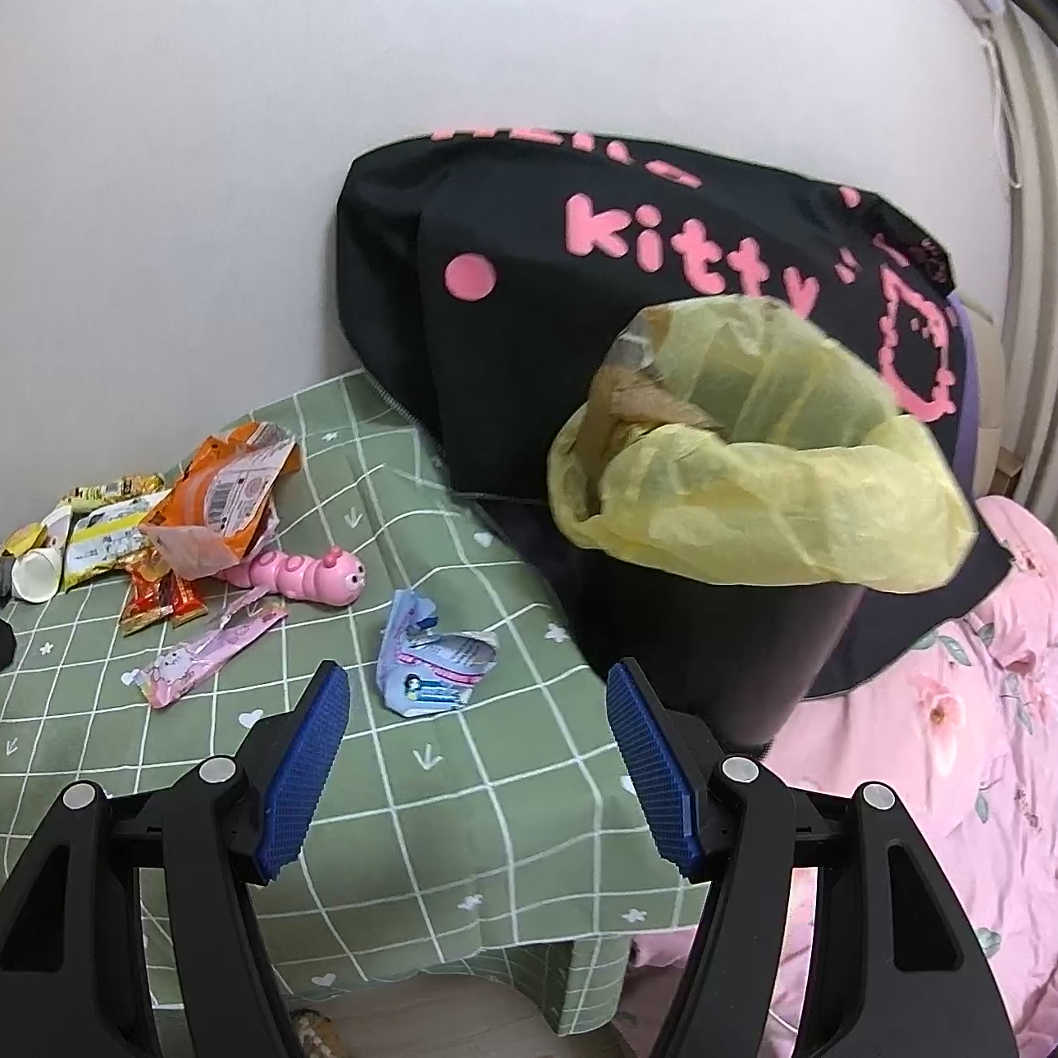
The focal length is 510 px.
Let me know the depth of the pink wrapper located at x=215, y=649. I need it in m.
0.285 metres or so.
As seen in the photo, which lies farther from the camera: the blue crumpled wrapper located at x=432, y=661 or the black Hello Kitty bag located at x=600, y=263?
I'd go with the black Hello Kitty bag.
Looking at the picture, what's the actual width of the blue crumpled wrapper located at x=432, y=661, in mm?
Just about 59 millimetres.
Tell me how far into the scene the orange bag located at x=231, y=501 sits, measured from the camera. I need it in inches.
The camera is 12.6 inches from the orange bag located at x=231, y=501.
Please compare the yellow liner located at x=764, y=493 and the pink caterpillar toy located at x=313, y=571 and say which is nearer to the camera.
That would be the yellow liner.
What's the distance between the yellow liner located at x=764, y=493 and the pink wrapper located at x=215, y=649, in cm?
About 31.5 centimetres apart.
